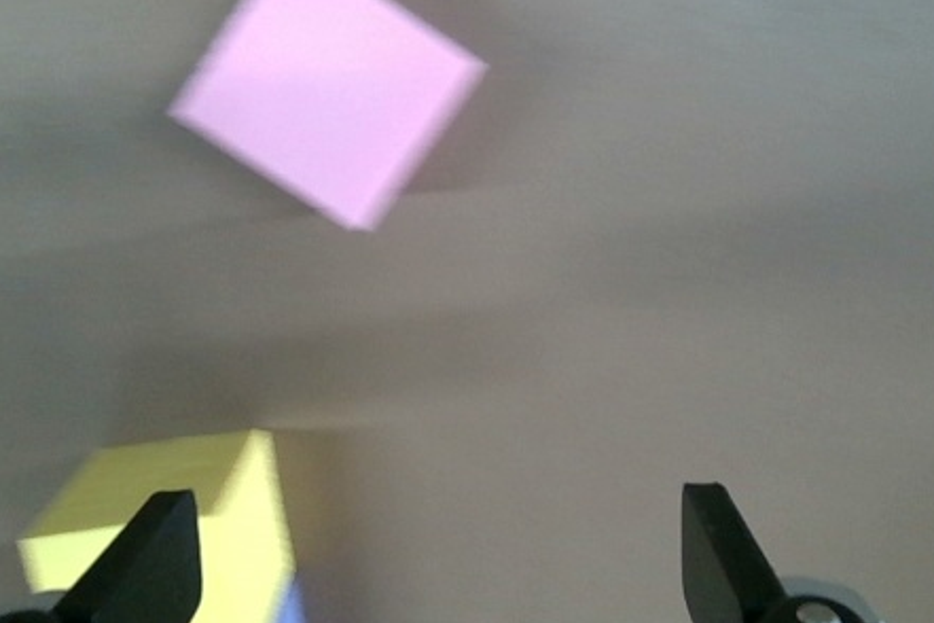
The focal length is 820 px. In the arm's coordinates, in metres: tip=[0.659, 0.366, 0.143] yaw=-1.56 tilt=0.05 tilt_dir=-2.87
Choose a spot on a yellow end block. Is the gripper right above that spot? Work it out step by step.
Yellow end block: at (246, 564)
Spot straight below the gripper: (457, 297)
Error right in the image ≈ -0.075 m
Error up in the image ≈ -0.084 m
Image right, in the arm's axes = (cos(yaw), sin(yaw)) = (cos(-1.56), sin(-1.56)) = (0.011, -1.000)
Image up, in the arm's axes = (-sin(yaw), cos(yaw)) = (1.000, 0.011)
Move = error right · image right + error up · image up = -0.075 · (0.011, -1.000) + (-0.084) · (1.000, 0.011) = (-0.085, 0.074) m
New position = tip + move = (0.659, 0.366) + (-0.085, 0.074) = (0.574, 0.440) m
Distance to move = √((-0.085)² + 0.074²) = 0.113 m
Lined up (within 0.02 m)? 0.113 ≥ 0.02, so no
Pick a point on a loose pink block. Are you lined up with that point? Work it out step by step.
Loose pink block: at (327, 81)
Spot straight below the gripper: (457, 297)
Error right in the image ≈ -0.034 m
Error up in the image ≈ 0.081 m
Image right, in the arm's axes = (cos(yaw), sin(yaw)) = (cos(-1.56), sin(-1.56)) = (0.011, -1.000)
Image up, in the arm's axes = (-sin(yaw), cos(yaw)) = (1.000, 0.011)
Move = error right · image right + error up · image up = -0.034 · (0.011, -1.000) + 0.081 · (1.000, 0.011) = (0.081, 0.035) m
New position = tip + move = (0.659, 0.366) + (0.081, 0.035) = (0.740, 0.401) m
Distance to move = √(0.081² + 0.035²) = 0.088 m
Lined up (within 0.02 m)? 0.088 ≥ 0.02, so no
